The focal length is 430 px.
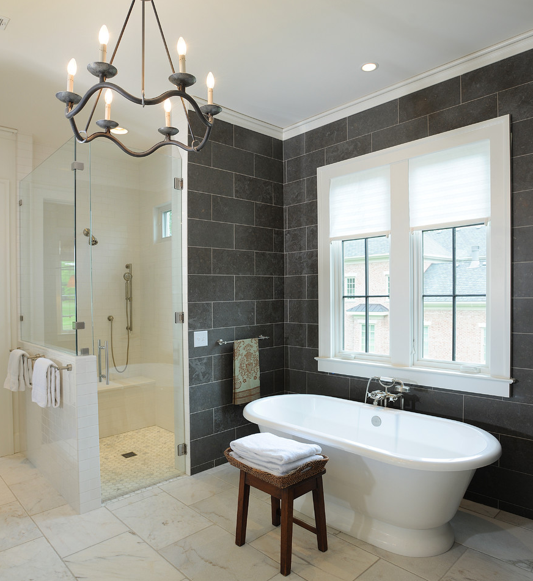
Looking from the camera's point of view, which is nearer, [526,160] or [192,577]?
[192,577]

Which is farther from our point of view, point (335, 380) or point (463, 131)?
point (335, 380)

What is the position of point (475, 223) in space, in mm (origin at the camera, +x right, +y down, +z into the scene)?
(1385, -442, 2810)

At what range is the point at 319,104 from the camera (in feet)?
11.3

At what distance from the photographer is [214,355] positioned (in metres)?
3.48

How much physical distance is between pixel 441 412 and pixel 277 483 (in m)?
1.42

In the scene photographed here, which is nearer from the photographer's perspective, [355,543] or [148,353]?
[355,543]

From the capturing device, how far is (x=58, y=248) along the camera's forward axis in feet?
9.95

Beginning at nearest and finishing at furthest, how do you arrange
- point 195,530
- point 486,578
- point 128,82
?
point 486,578
point 195,530
point 128,82

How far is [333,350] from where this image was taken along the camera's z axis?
11.9ft

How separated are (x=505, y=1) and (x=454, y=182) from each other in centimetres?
105

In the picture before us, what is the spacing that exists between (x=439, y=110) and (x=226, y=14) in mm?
1578

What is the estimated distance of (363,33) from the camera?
2.50 m

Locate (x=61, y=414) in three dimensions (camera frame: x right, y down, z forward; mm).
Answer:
(-1427, 863, 2992)

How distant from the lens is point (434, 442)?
2.74 m

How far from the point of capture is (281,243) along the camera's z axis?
4006 mm

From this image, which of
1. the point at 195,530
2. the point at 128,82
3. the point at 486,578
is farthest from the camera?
the point at 128,82

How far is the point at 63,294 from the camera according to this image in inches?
116

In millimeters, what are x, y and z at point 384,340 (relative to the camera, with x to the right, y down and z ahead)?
(930, 395, 3362)

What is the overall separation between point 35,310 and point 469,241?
3342 millimetres

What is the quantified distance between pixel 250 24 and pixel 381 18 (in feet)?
2.41

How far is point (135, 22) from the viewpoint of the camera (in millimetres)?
2357

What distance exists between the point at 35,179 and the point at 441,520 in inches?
146
